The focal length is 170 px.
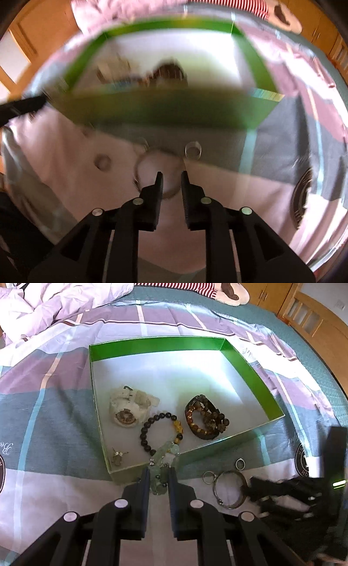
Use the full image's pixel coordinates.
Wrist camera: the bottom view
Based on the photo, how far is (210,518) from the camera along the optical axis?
2.67 inches

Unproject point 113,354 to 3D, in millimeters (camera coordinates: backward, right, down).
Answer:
(-248, -100, -119)

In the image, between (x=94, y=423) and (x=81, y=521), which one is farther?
(x=94, y=423)

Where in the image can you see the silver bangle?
(230, 487)

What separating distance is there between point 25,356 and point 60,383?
14.8 cm

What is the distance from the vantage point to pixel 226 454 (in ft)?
0.832

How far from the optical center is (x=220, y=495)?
21.8 cm

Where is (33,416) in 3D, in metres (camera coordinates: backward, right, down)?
(-0.205, -0.235, -0.016)

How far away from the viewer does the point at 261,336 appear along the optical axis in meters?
0.558

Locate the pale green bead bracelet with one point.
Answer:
[164, 459]

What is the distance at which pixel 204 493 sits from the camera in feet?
0.705

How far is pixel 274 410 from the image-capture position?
0.251 meters

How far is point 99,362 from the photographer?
24.8 centimetres

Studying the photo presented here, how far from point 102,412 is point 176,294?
0.777m

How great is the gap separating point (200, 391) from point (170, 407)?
73mm

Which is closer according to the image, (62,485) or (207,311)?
(62,485)

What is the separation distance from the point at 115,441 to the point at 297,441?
1.164ft

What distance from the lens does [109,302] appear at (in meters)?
0.451

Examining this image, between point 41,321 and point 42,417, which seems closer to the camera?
point 42,417
